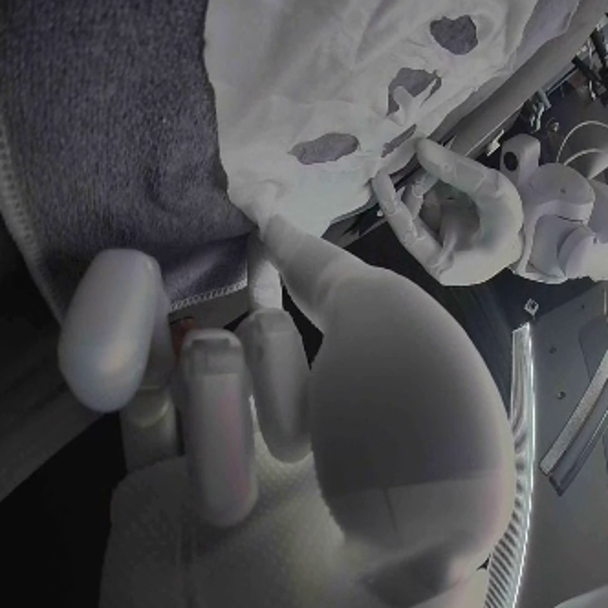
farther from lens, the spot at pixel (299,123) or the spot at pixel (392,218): the spot at pixel (392,218)
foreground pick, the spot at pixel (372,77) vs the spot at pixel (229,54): the spot at pixel (229,54)
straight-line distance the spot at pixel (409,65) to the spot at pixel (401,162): 115 mm
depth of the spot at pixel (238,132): 70 mm
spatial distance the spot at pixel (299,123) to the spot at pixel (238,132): 26 mm
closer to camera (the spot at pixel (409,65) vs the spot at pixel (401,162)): the spot at pixel (409,65)
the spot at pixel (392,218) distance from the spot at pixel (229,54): 191 mm
